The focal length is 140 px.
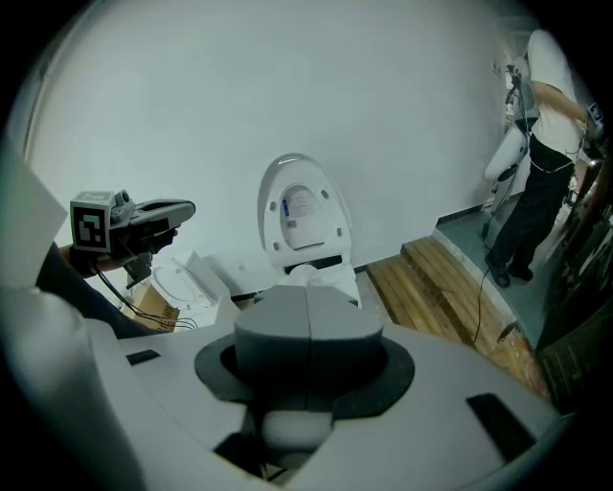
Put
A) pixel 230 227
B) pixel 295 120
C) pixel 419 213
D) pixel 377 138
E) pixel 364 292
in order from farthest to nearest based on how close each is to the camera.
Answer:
pixel 364 292
pixel 419 213
pixel 230 227
pixel 377 138
pixel 295 120

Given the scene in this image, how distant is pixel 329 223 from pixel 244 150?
517 mm

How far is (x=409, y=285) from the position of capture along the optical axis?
37.85 inches

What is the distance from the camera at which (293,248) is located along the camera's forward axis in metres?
0.71

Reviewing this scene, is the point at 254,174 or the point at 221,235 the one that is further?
the point at 221,235

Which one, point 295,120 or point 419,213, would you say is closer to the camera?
point 295,120

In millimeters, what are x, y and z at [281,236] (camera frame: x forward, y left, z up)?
(654, 116, 31)

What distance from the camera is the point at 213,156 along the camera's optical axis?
545mm

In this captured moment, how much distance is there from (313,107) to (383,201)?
2.147ft

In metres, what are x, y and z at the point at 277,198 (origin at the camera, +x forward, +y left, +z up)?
(0.605, 0.126, 0.195)

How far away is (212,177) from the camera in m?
0.60

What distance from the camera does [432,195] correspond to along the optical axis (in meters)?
0.85

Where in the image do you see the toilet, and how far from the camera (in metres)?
[304,216], 0.704 metres

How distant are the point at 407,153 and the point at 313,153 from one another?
0.55 m

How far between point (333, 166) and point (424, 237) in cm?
111.6

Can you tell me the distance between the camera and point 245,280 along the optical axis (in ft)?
3.59

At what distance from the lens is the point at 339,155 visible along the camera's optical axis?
0.64 m

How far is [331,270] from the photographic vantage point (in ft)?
2.50
